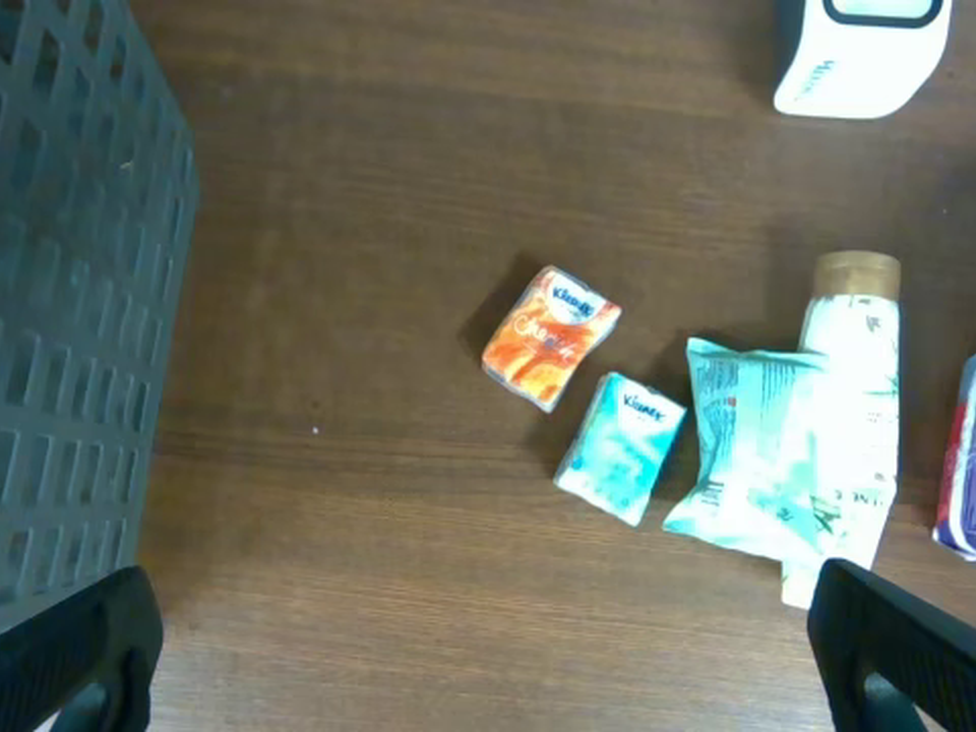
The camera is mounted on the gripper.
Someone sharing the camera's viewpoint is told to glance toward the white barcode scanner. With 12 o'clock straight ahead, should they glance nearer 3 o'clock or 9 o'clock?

3 o'clock

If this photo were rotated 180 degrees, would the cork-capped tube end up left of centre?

Yes

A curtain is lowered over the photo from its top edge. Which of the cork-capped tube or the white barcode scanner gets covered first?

The white barcode scanner

